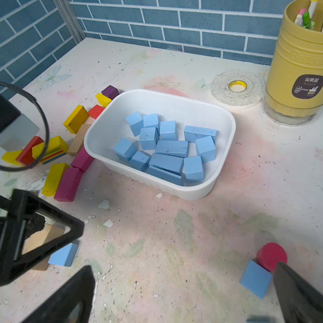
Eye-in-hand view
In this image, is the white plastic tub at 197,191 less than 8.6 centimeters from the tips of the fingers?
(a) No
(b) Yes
(a) No
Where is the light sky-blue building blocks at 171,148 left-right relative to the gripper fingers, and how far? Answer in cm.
Left: 1.7 centimeters
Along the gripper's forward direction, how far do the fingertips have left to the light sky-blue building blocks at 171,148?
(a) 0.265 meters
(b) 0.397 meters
(a) 0.265 meters
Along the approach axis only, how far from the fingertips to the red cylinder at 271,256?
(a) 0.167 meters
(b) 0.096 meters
(b) 0.096 meters
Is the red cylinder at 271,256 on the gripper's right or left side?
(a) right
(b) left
(a) right
